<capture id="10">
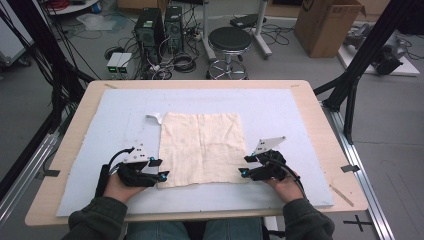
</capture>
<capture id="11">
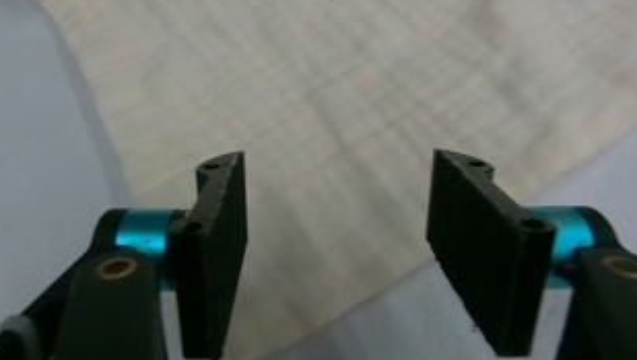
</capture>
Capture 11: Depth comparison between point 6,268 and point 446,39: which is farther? point 446,39
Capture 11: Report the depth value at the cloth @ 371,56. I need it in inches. 6.1
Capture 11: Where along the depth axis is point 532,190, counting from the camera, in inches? 5.2
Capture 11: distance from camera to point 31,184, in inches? 5.3
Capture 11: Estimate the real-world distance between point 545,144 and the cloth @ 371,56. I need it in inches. 2.4
